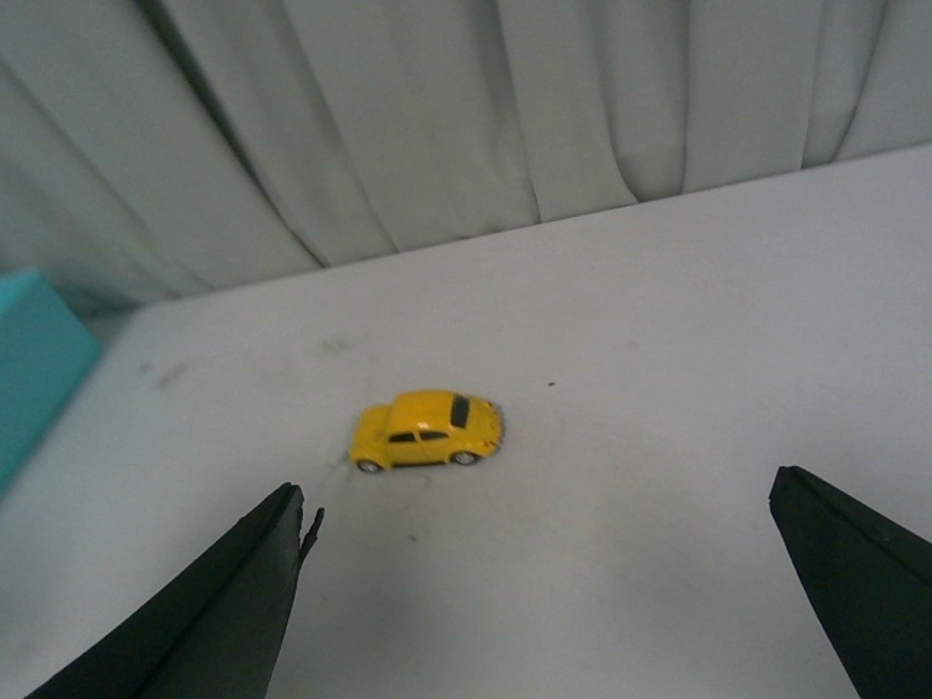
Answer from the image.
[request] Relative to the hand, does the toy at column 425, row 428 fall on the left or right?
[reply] left
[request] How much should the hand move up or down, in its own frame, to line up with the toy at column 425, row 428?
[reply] 149 millimetres down
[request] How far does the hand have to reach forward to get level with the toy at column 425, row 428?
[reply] roughly 212 millimetres
